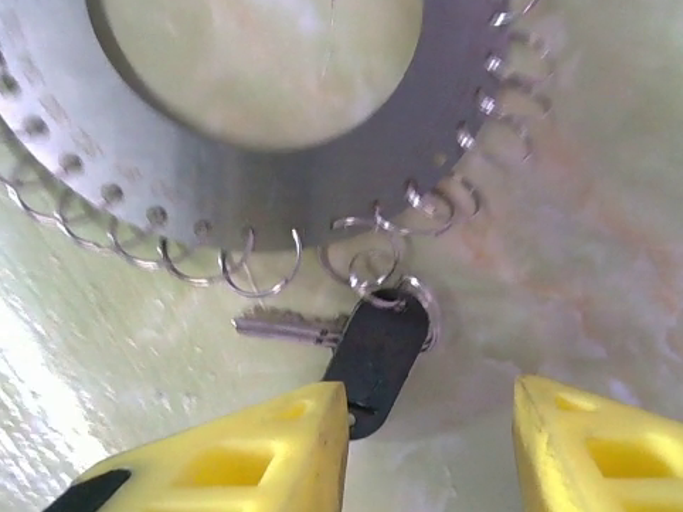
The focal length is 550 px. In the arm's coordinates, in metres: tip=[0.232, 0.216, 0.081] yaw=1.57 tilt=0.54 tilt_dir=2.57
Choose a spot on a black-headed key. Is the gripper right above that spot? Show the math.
Black-headed key: pixel (379, 356)
Going straight down, the gripper lands at: (360, 326)
Offset right in the picture ≈ 0.004 m
Offset up in the picture ≈ -0.008 m
Picture right, in the arm's axes = (cos(yaw), sin(yaw)) = (cos(1.57), sin(1.57)) = (0.001, 1.000)
Picture up, in the arm's axes = (-sin(yaw), cos(yaw)) = (-1.000, 0.001)
Move = offset right * picture right + offset up * picture up = 0.004 * (0.001, 1.000) + (-0.008) * (-1.000, 0.001) = (0.008, 0.004) m
New position = tip + move = (0.232, 0.216) + (0.008, 0.004) = (0.240, 0.220) m
Distance to move = sqrt(0.008^2 + 0.004^2) = 0.009 m
Lined up (within 0.02 m)? 0.009 < 0.02, so yes
